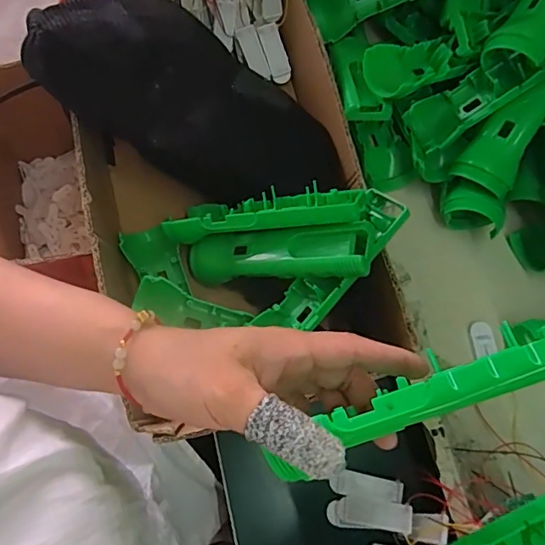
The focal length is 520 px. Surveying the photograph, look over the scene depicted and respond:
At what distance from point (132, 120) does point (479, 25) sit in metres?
0.293

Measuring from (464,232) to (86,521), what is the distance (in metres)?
0.390

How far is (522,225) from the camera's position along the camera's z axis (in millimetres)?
472

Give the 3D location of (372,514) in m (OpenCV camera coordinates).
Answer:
(0.078, 0.191, 0.420)

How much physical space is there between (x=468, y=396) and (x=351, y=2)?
376 millimetres

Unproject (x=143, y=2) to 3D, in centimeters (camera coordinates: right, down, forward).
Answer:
(-11.0, -22.9, 42.3)

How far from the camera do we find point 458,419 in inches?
17.43

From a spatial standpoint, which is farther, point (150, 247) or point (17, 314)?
point (150, 247)

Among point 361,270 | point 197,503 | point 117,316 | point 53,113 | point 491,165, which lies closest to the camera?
point 117,316

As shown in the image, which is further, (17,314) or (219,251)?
(219,251)

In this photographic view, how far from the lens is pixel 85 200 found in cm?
39.9

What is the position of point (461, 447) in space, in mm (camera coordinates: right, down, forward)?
(151, 141, 432)

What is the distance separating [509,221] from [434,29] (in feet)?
0.640

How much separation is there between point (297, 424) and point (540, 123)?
1.096 ft

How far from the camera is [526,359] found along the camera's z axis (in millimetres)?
227

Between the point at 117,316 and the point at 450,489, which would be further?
the point at 450,489

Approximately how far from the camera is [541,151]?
44.5 cm

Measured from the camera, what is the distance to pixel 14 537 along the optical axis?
21.5 cm

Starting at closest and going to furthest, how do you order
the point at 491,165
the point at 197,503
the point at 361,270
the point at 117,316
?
1. the point at 117,316
2. the point at 361,270
3. the point at 491,165
4. the point at 197,503

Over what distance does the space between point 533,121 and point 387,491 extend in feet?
1.047

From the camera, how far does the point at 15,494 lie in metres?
0.230

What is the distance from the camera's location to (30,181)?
1.038 metres

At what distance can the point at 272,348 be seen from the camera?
25.7 cm
